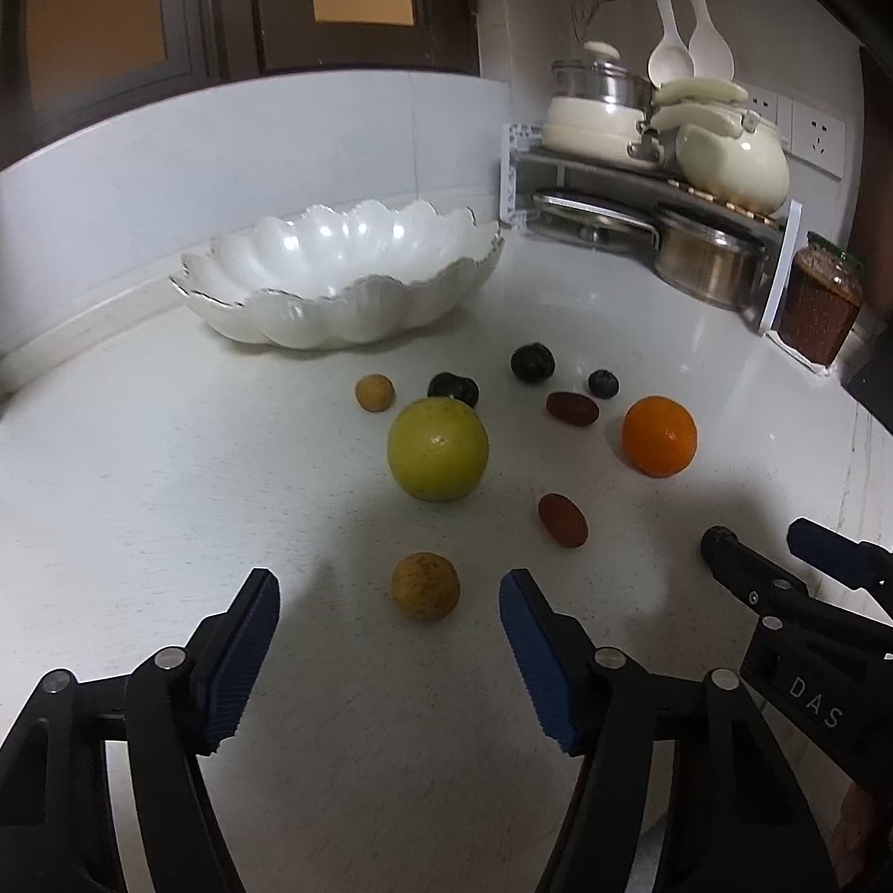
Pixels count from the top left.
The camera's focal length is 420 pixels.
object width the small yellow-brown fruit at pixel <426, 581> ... 2.5 cm
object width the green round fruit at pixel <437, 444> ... 4.5 cm
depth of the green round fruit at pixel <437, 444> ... 18.0 cm
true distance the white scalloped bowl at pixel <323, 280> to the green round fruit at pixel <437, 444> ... 29.8 cm
